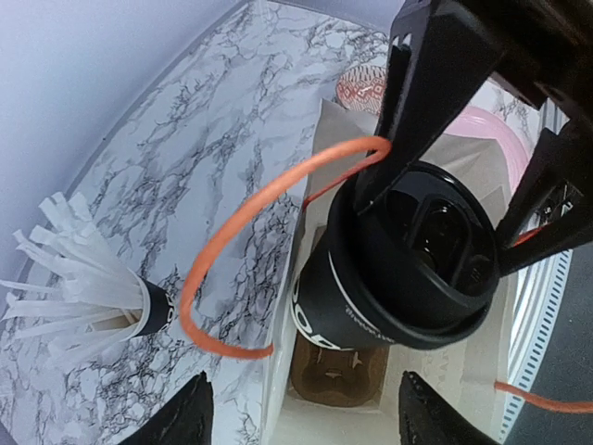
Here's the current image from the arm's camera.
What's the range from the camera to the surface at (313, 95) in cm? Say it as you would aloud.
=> fifty centimetres
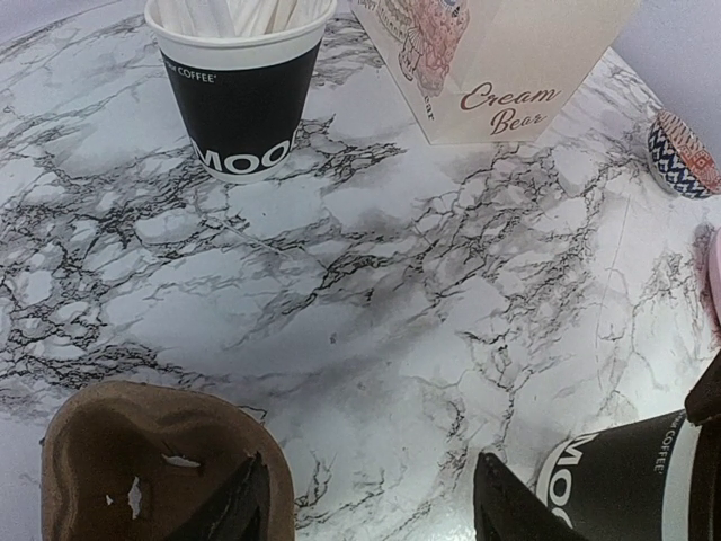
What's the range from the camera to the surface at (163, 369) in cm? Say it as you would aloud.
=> seventeen centimetres
